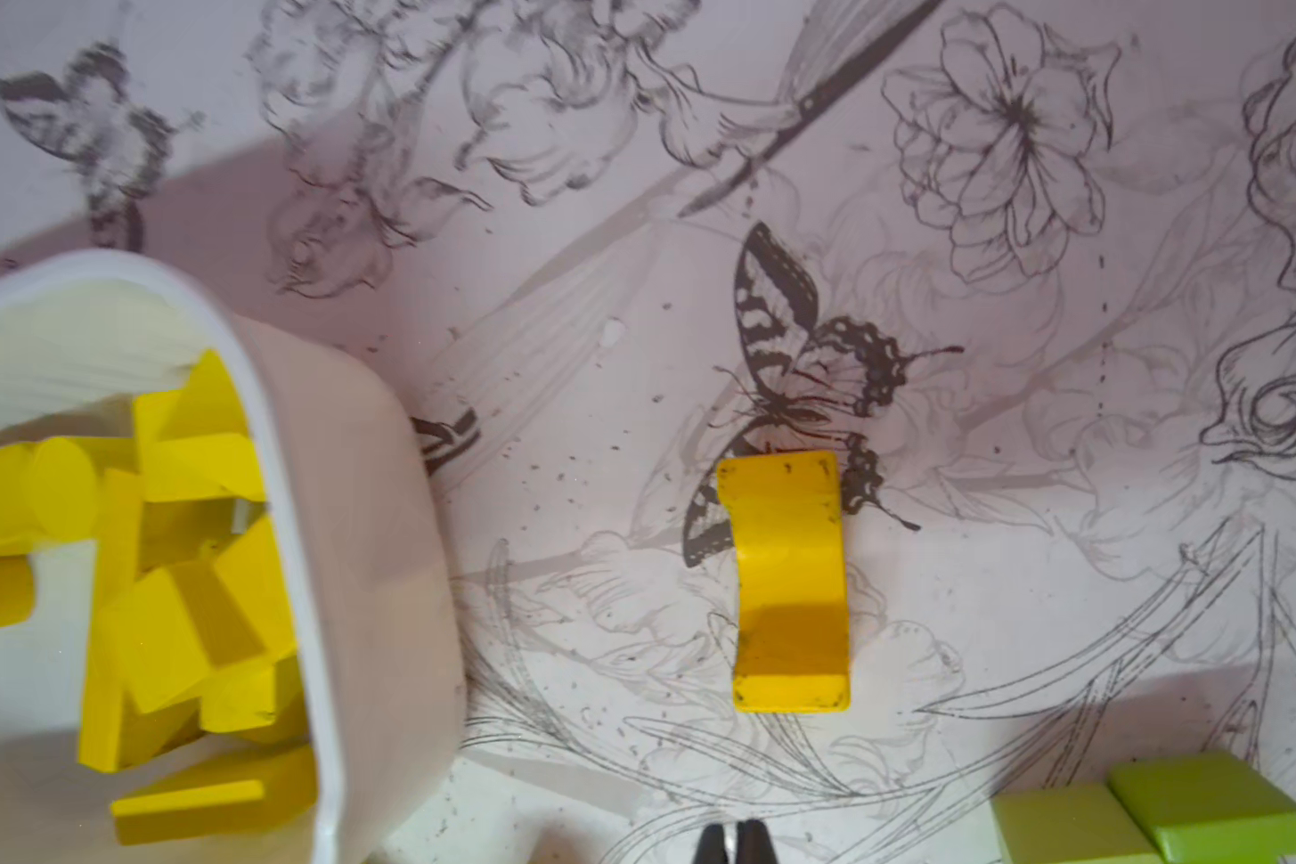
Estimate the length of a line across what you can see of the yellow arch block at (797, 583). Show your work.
True span ≈ 2.8 cm
Edge pixels: (740, 587), (845, 580)
Span in pixels = √((845 − 740)² + (587 − 580)²) = 105 px
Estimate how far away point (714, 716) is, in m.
0.179
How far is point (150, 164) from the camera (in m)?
0.210
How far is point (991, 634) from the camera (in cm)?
16.2
